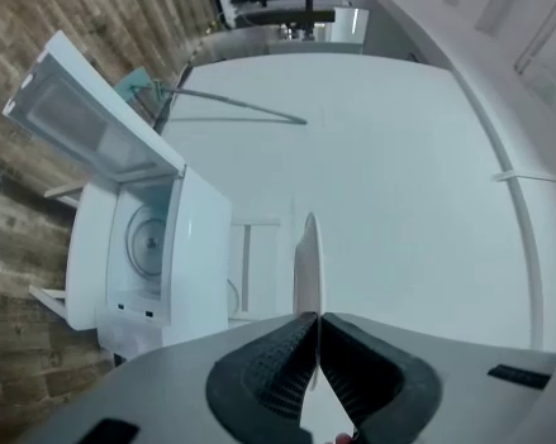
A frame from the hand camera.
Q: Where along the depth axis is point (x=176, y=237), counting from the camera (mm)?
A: 387 millimeters.
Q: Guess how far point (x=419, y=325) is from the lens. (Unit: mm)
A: 523 millimeters.
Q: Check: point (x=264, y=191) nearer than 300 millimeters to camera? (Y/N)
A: N.
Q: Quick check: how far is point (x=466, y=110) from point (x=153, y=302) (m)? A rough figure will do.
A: 1.73 meters.
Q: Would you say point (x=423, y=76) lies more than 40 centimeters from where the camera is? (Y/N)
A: Y.
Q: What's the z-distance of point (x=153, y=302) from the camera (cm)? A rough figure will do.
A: 36 centimeters.
